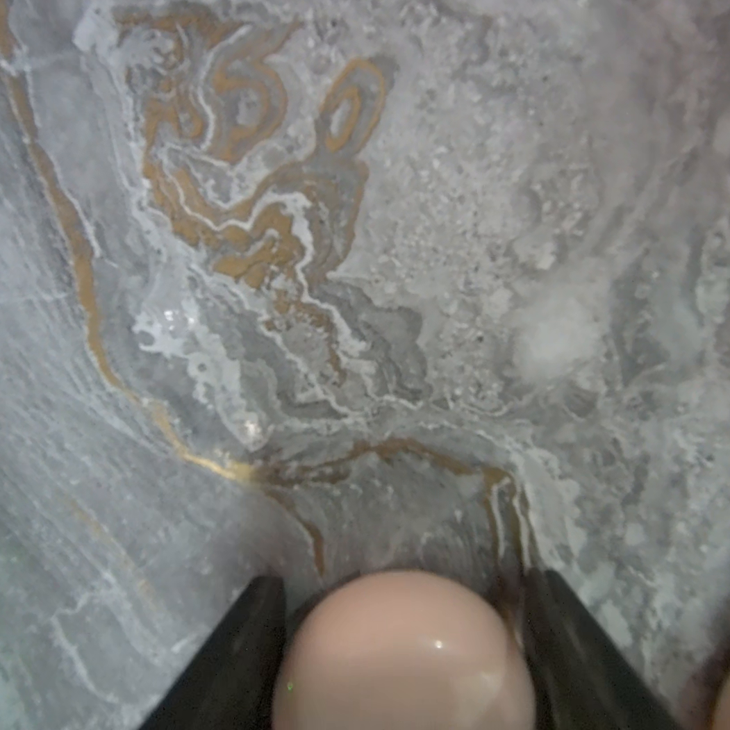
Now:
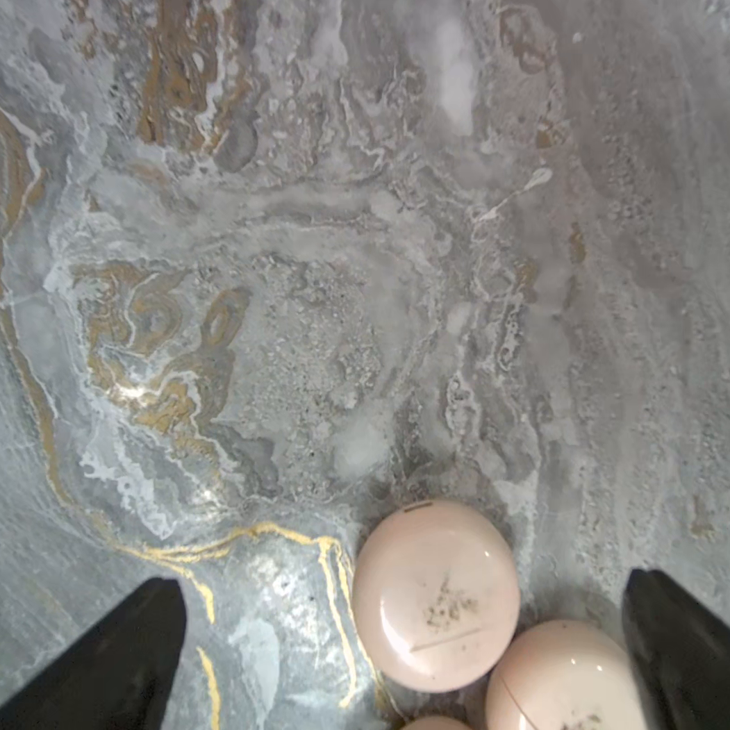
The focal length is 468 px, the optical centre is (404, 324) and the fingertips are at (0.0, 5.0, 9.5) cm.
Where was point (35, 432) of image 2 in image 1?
[68, 277]
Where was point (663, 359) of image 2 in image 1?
out of view
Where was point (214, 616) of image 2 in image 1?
[325, 567]
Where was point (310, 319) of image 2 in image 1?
[490, 117]
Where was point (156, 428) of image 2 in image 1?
[245, 282]
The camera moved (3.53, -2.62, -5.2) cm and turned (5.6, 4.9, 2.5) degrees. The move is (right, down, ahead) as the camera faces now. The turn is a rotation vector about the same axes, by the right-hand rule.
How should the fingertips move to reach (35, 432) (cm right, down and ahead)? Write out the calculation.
Match in image 1: (68, 277)
Lens distortion: small, but non-square pixels can throw off triangulation
Estimated depth: about 13.5 cm
Right of the camera: about -10.6 cm
Down from the camera: about 2.9 cm
Offset = (right, down, depth) - fingertips = (-10.6, 2.9, 13.5) - (0.0, 5.0, 9.5) = (-10.6, -2.1, 4.0) cm
If I closed now, would that point be between the fingertips? no
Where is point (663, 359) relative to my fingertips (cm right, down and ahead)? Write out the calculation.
Match in image 1: out of view, so can't triangulate
Estimated depth: about 15.6 cm
Right of the camera = (x - centre x) * depth / focal length = (663 - 404) * 15.6 / 468 = 8.6 cm
Down from the camera = (y - centre y) * depth / focal length = (359 - 324) * 15.6 / 468 = 1.2 cm
Offset = (right, down, depth) - fingertips = (8.6, 1.2, 15.6) - (0.0, 5.0, 9.5) = (8.6, -3.8, 6.1) cm
If I closed now, would that point be between the fingertips? no
